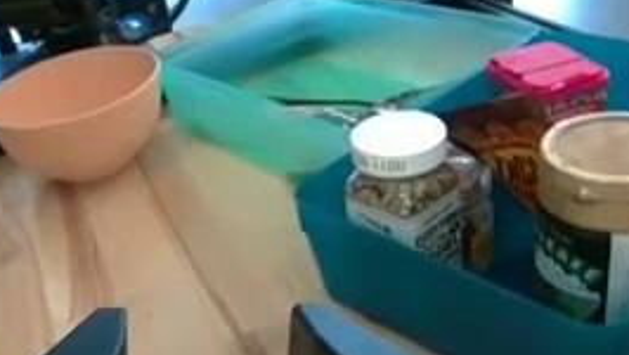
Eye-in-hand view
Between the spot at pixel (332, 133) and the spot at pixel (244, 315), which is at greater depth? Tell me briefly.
The farther one is the spot at pixel (332, 133).
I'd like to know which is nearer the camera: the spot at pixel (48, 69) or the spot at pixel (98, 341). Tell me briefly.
The closer one is the spot at pixel (98, 341).
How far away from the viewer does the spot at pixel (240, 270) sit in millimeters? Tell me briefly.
488 millimetres, roughly.
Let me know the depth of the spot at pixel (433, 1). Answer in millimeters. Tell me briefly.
It's about 799 millimetres away.
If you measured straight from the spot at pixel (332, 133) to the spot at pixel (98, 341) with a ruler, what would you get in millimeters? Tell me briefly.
447 millimetres or so.
